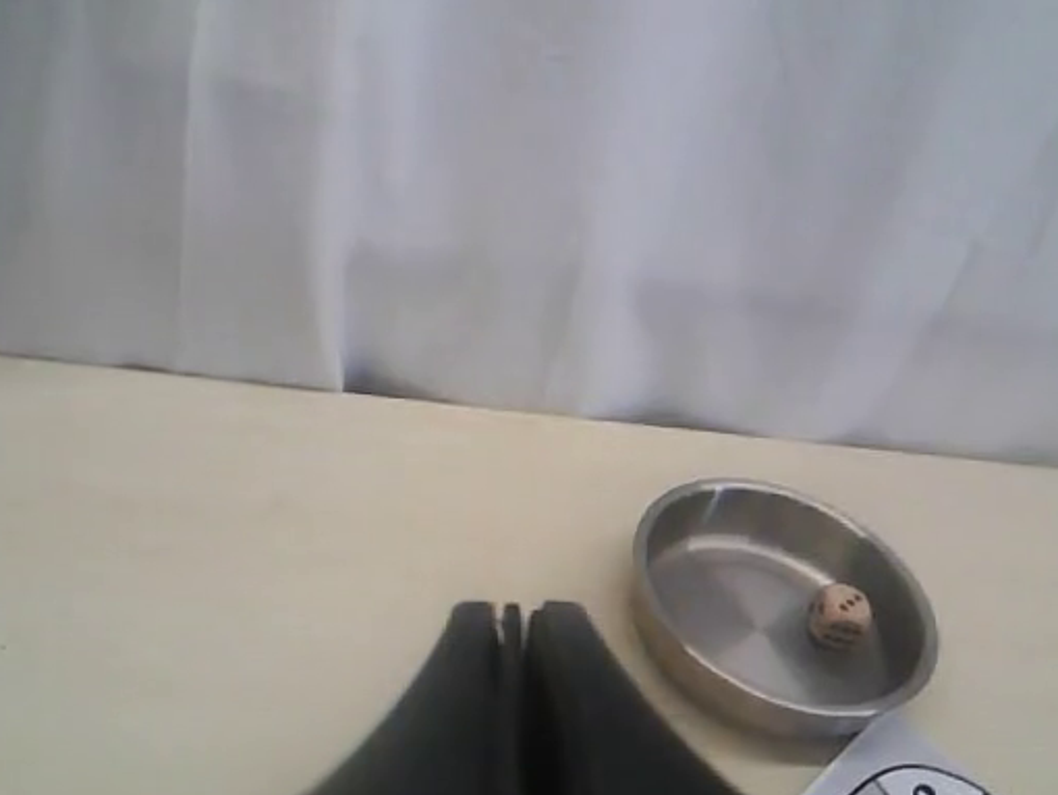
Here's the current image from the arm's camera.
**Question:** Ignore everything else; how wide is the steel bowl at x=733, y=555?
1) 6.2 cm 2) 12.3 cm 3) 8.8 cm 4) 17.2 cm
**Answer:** 4)

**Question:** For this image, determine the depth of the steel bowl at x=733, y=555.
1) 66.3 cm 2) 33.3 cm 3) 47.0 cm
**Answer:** 1)

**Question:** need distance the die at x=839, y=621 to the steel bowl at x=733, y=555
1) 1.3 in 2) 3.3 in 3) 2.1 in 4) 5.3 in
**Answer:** 2)

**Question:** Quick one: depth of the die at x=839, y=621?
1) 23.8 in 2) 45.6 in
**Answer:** 1)

